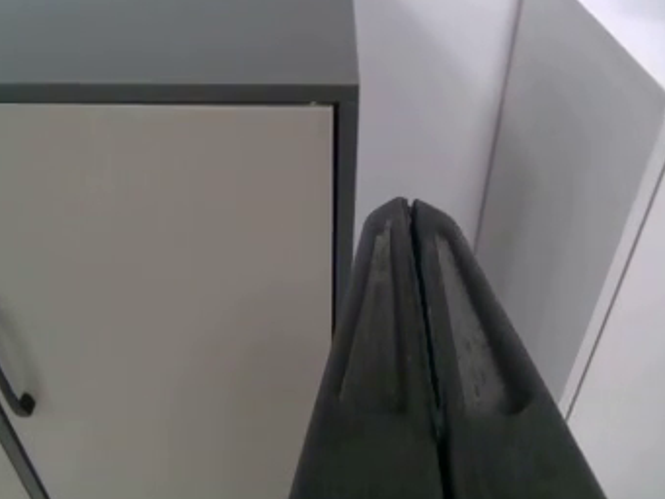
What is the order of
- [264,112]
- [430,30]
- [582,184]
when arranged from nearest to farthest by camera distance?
[264,112], [582,184], [430,30]

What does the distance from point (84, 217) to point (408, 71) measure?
344 millimetres

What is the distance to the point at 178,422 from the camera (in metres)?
0.476

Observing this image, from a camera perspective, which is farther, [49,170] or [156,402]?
[156,402]

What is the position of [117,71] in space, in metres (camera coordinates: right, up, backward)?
(-0.106, 0.087, -0.320)

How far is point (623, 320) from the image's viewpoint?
40.2cm

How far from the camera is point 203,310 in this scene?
39.9 centimetres

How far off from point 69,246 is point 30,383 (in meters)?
0.137

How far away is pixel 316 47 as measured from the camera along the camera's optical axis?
0.344m

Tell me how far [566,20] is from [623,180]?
150mm

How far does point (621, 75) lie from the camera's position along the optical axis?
363mm

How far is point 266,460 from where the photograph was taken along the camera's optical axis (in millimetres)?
508

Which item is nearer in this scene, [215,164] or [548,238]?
[215,164]

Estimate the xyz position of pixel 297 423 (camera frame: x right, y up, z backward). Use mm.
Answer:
(-27, -127, -473)

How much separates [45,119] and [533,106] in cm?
36.2

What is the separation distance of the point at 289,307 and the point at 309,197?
3.24 inches

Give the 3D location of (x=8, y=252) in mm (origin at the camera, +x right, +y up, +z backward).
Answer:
(-184, -2, -373)

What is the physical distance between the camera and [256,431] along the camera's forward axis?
1.580 ft

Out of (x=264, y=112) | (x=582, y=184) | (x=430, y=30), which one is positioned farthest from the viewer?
(x=430, y=30)

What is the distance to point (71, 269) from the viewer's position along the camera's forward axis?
0.380 metres

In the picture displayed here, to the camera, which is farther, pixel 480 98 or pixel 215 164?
pixel 480 98

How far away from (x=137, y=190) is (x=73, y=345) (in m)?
0.139

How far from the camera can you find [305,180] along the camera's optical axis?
334 millimetres
